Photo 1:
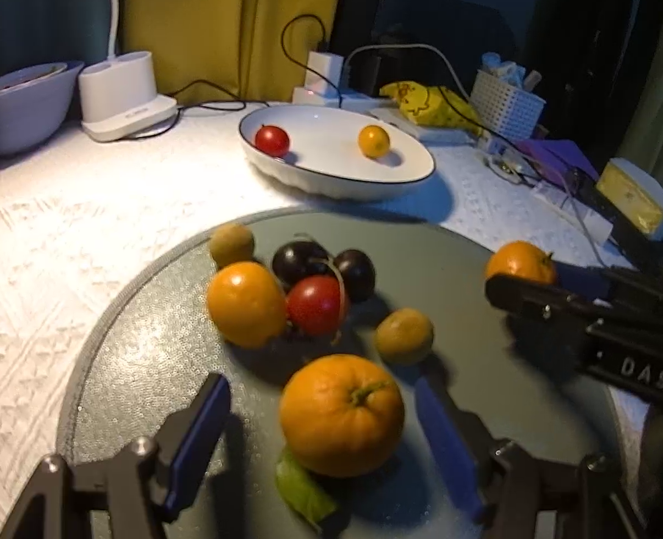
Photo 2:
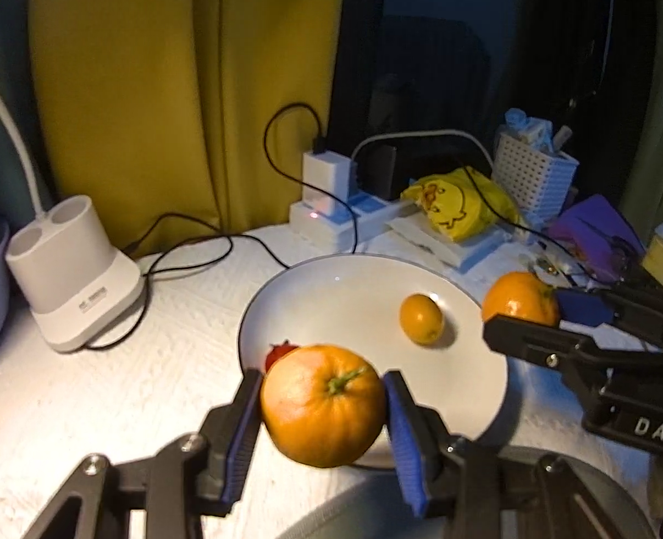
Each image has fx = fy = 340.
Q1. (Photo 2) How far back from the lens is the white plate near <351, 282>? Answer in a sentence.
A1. The image puts the white plate near <351, 282> at a depth of 11 inches.

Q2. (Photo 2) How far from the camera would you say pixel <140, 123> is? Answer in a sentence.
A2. The distance from the camera to pixel <140, 123> is 9 inches.

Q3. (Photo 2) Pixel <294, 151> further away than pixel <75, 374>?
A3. Yes.

